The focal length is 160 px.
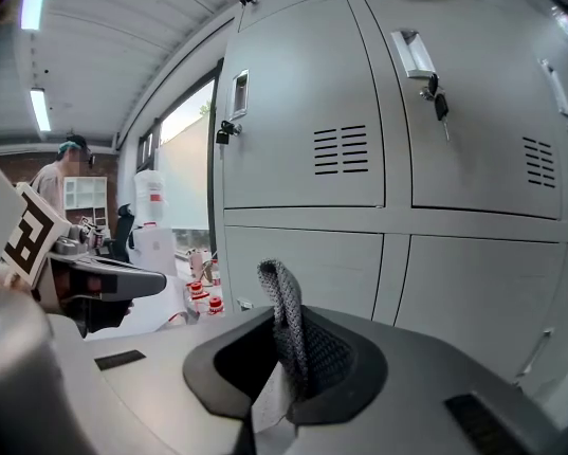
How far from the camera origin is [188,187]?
1628 mm

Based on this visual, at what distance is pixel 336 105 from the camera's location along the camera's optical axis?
17.2 centimetres

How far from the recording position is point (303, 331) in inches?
3.29

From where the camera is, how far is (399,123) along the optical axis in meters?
0.140

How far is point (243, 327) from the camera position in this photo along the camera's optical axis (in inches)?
2.94

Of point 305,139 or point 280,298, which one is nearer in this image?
point 280,298

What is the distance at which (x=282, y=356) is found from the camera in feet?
0.289

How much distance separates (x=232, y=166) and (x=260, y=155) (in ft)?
0.210

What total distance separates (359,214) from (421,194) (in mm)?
76

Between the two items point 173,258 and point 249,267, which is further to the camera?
point 173,258

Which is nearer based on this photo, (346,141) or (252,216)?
(346,141)

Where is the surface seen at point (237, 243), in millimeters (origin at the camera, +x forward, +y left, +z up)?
(279, 83, -29)

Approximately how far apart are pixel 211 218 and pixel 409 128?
1.469 m

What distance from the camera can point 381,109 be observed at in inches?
5.79

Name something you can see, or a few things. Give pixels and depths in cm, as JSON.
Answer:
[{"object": "vented door", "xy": [306, 131], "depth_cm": 19.7}, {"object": "cloth", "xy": [281, 307], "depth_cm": 9.1}]

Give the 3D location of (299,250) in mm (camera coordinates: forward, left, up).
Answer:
(221, -22, -32)

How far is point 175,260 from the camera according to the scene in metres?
1.257

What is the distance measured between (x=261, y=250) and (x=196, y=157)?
5.703 feet
